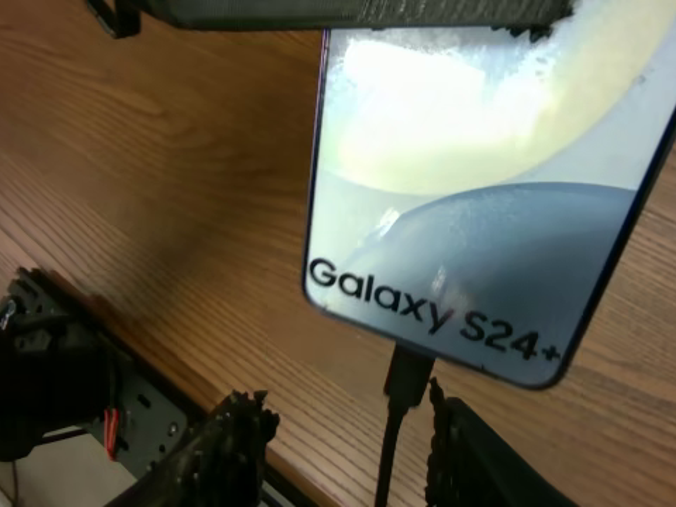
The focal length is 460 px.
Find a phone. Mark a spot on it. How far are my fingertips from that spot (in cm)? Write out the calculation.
Where the fingertips would meet: at (352, 419), depth ≈ 9.5 cm
Phone: at (496, 133), depth ≈ 9.5 cm
Forward = object depth − fingertip depth = 9.5 − 9.5 = 0.0 cm
Right of the fingertips ≈ 3.0 cm
Down from the fingertips ≈ -5.9 cm
Total distance = √(forward² + right² + down²) = √(0.0² + 3.0² + (-5.9)²) = 6.6 cm
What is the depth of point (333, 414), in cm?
34.2
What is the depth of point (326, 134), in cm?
11.0
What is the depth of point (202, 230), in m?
0.400
